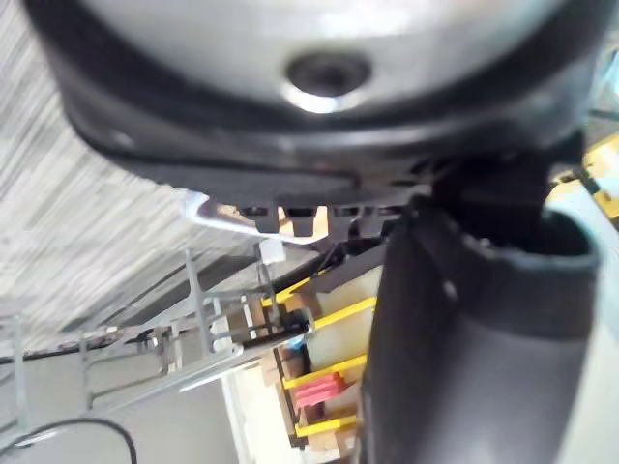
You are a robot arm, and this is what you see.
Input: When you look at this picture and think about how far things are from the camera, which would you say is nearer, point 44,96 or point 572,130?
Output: point 572,130
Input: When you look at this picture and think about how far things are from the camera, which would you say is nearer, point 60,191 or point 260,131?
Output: point 260,131
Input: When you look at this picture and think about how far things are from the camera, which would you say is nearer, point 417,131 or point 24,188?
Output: point 417,131
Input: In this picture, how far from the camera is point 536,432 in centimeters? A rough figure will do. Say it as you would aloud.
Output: four centimetres
